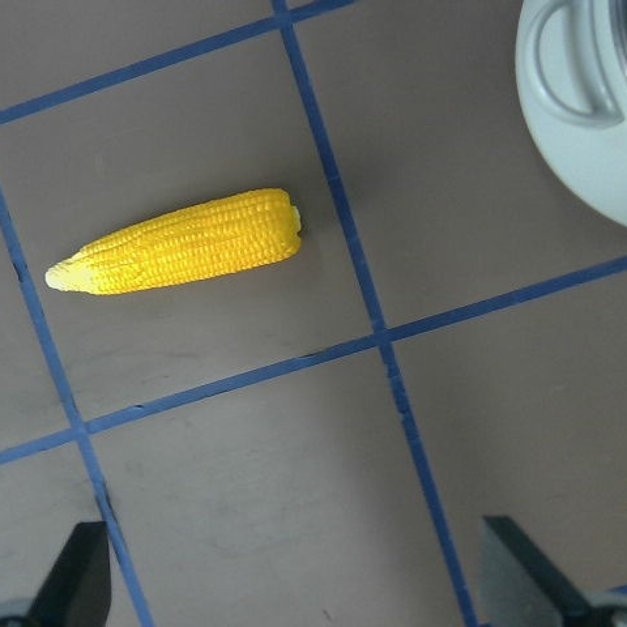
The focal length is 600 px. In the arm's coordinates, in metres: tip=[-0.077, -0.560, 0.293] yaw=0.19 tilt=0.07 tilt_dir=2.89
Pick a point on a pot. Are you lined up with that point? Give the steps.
Pot: pixel (584, 51)
Where the gripper would land: (284, 363)
Error right in the picture ~ 0.158 m
Error up in the picture ~ 0.181 m
Picture right, in the arm's axes = (cos(yaw), sin(yaw)) = (cos(0.19), sin(0.19)) = (0.982, 0.189)
Picture up, in the arm's axes = (-sin(yaw), cos(yaw)) = (-0.189, 0.982)
Move = error right * picture right + error up * picture up = 0.158 * (0.982, 0.189) + 0.181 * (-0.189, 0.982) = (0.121, 0.208) m
Target = tip + move = (-0.077, -0.560) + (0.121, 0.208) = (0.044, -0.352) m
Distance to move = sqrt(0.121**2 + 0.208**2) = 0.241 m
Lined up (within 0.02 m)? 0.241 >= 0.02, so no
